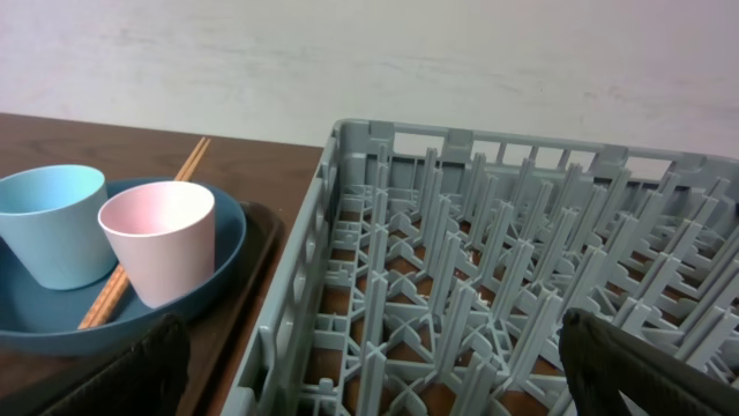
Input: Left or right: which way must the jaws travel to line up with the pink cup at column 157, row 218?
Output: left
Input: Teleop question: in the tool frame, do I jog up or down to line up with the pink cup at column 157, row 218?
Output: down
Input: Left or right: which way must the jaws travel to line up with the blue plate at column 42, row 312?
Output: left
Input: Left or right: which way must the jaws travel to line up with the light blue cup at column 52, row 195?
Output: left
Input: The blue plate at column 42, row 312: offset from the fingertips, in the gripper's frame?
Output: left 250 mm / down 122 mm / forward 152 mm
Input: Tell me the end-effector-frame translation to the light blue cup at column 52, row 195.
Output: left 264 mm / down 50 mm / forward 212 mm
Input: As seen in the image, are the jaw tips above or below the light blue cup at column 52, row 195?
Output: below
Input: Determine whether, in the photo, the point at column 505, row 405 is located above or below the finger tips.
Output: below
